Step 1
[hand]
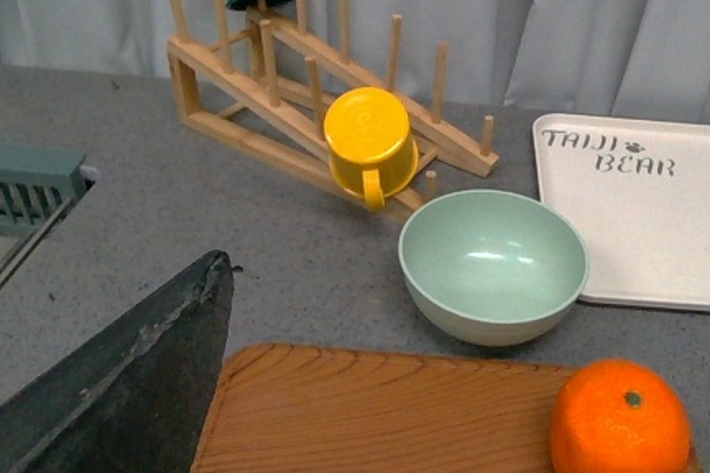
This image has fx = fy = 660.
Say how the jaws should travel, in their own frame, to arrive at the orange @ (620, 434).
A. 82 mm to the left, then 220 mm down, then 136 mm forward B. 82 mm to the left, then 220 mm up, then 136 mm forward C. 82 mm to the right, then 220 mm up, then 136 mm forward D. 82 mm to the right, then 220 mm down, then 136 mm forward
D
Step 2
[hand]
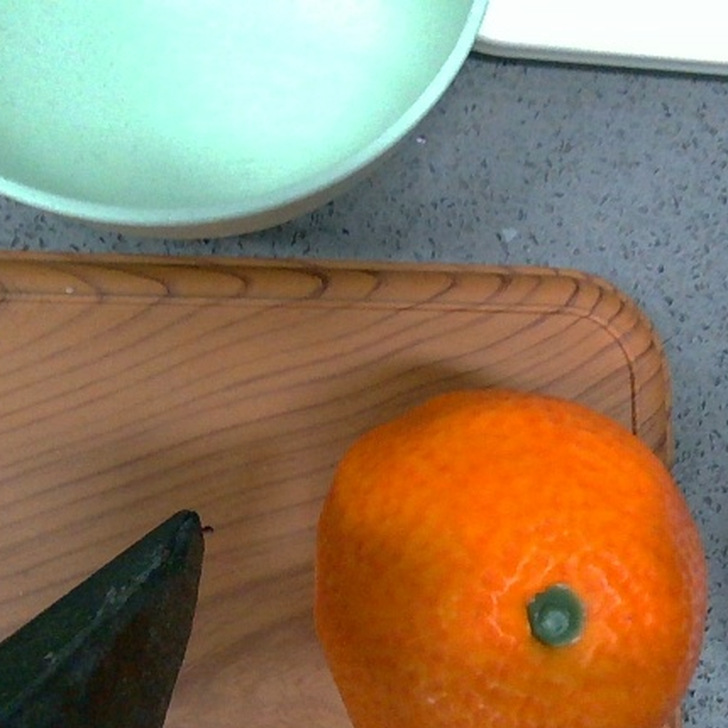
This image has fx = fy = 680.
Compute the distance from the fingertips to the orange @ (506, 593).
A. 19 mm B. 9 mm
B
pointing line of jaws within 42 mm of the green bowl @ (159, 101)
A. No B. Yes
A
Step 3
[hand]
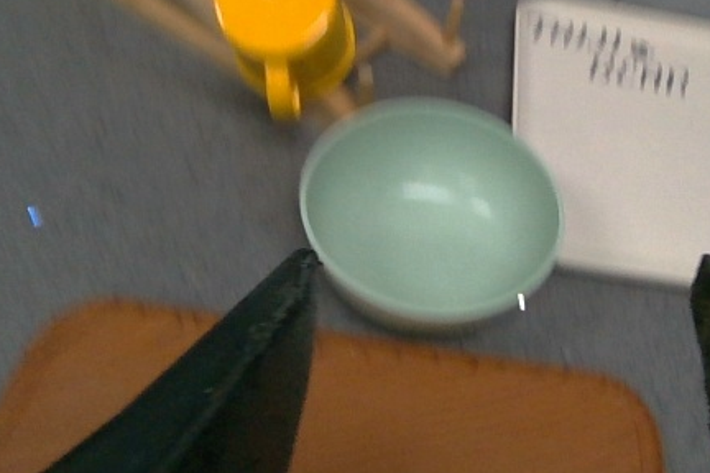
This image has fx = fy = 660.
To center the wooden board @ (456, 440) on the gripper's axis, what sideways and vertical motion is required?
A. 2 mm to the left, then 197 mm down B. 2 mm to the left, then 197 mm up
A
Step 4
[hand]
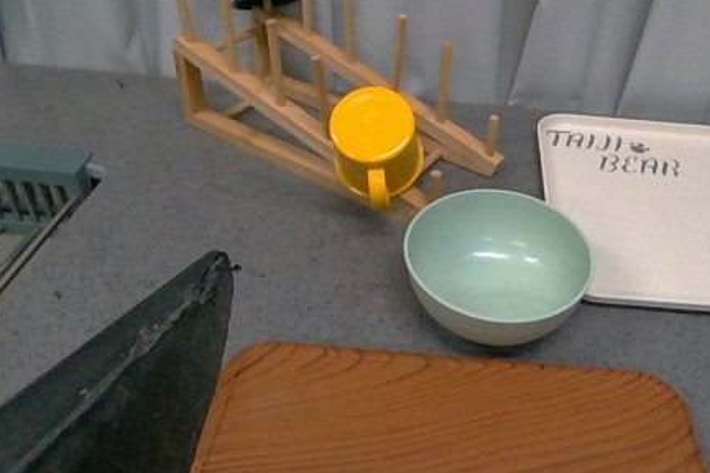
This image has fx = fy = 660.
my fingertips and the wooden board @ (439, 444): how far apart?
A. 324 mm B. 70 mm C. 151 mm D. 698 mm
A
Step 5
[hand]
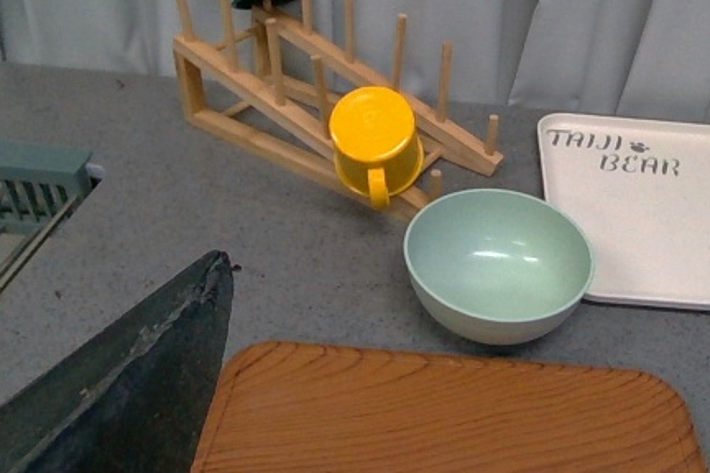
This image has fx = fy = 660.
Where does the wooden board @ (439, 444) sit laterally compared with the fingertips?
9 mm to the left
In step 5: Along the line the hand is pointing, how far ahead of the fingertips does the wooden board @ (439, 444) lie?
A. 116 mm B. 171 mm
B
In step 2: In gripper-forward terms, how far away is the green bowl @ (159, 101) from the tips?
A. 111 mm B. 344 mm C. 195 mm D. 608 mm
A
